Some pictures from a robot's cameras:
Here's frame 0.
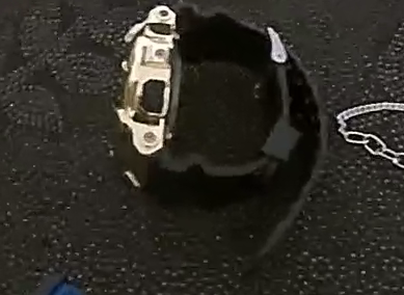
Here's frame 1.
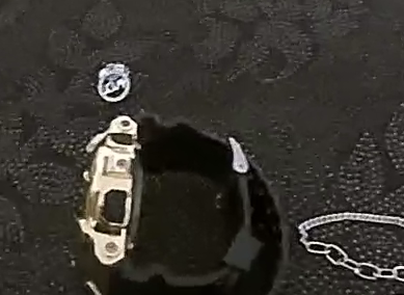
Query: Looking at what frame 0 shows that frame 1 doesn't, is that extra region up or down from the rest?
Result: down
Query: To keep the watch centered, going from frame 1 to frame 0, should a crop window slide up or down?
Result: up
